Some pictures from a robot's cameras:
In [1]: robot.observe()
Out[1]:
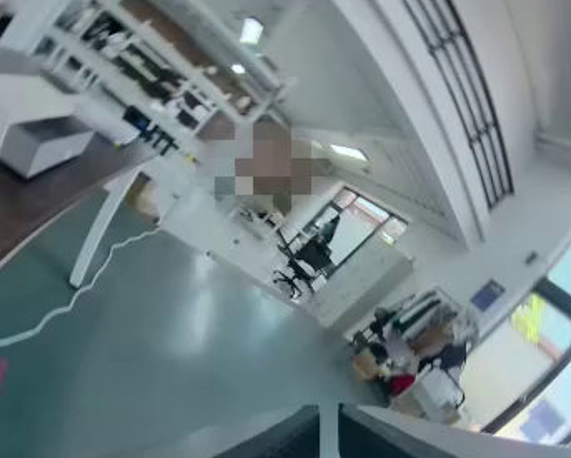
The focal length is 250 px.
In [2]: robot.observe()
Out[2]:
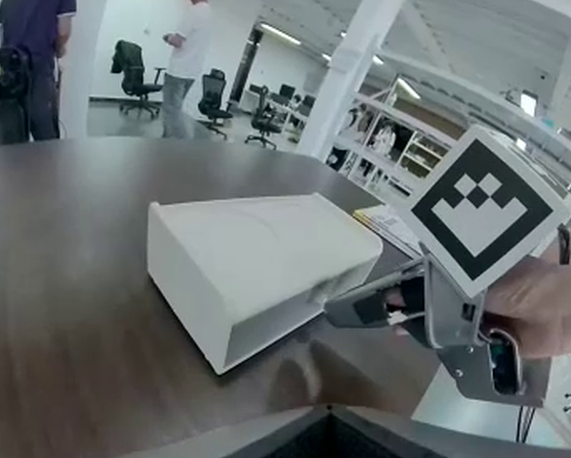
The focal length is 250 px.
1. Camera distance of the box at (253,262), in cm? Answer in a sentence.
The camera is 22 centimetres from the box at (253,262).
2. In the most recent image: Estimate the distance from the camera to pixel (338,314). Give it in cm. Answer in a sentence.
The camera is 20 centimetres from pixel (338,314).
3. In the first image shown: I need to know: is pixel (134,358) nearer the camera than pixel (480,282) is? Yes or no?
yes
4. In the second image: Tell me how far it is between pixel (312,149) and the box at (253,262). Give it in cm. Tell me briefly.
Close to 240 centimetres.
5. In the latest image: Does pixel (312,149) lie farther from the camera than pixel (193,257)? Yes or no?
yes
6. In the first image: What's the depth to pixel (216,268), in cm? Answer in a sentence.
The depth is 266 centimetres.
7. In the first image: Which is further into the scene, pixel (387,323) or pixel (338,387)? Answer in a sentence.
My answer is pixel (387,323).
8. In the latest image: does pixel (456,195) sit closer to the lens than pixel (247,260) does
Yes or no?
yes
